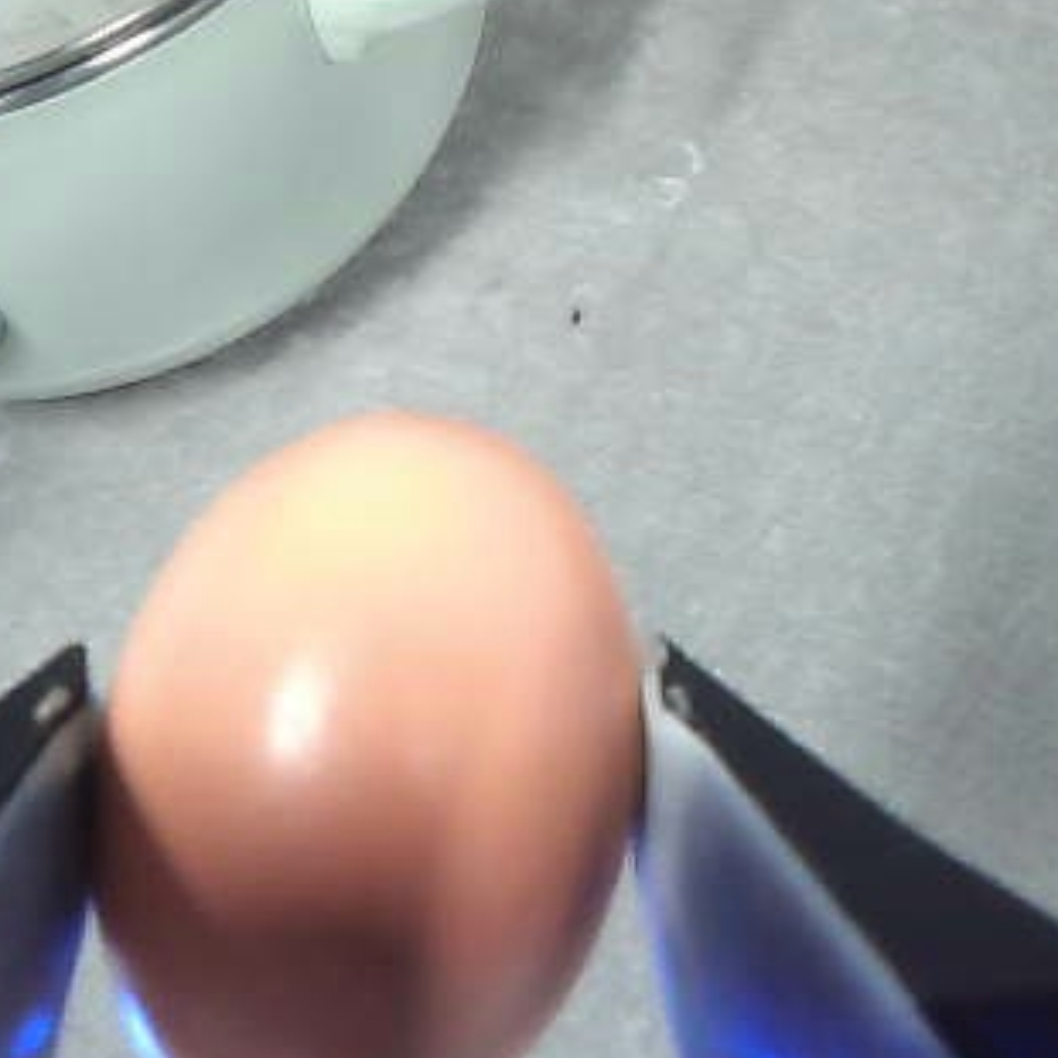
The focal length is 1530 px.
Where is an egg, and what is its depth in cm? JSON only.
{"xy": [373, 766], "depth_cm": 10.4}
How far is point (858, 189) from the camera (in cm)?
41.2
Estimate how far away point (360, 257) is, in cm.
42.3
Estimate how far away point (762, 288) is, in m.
0.40
